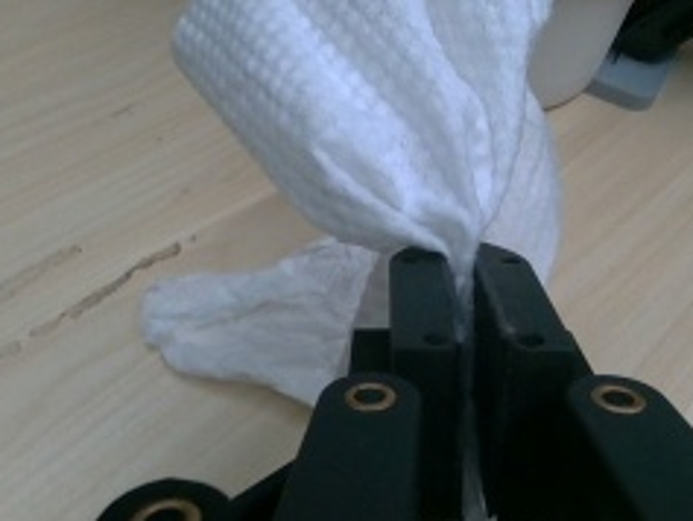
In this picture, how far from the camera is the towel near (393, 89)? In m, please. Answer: Approximately 0.116 m.
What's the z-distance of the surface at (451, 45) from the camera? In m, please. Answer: It's 0.117 m away.
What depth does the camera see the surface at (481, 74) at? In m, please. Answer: The surface at (481, 74) sits about 0.116 m away.
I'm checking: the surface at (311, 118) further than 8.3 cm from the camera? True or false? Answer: true
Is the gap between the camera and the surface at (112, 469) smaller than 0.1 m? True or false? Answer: false
